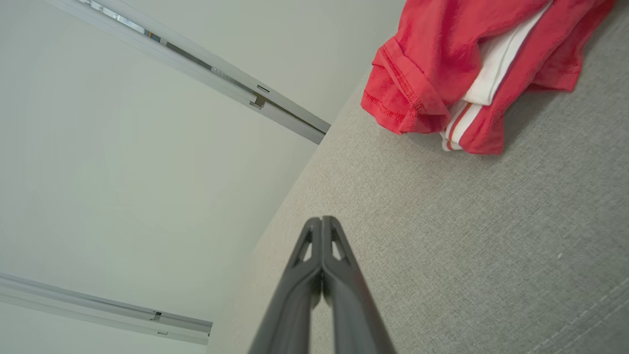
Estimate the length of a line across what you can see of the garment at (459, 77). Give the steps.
Real span ≈ 17.2 cm
Opposite edges: (368, 77), (578, 77)
Span in the image = 578 - 368 = 210 px
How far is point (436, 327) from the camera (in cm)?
20.6
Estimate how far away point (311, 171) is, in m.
0.507
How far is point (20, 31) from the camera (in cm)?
61.8
